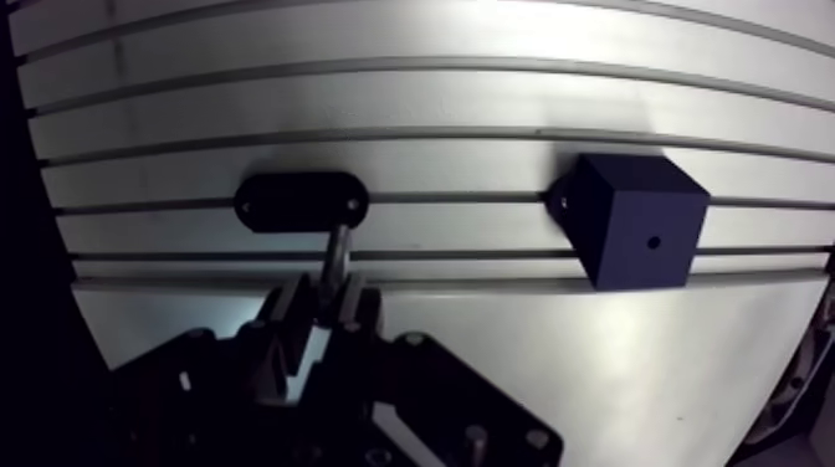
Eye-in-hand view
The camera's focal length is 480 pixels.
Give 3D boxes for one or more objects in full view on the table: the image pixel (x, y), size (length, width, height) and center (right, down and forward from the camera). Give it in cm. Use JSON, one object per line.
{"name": "dark blue block", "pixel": [631, 221], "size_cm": [9.5, 7.8, 6.7], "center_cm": [14.5, -1.3, 31.6]}

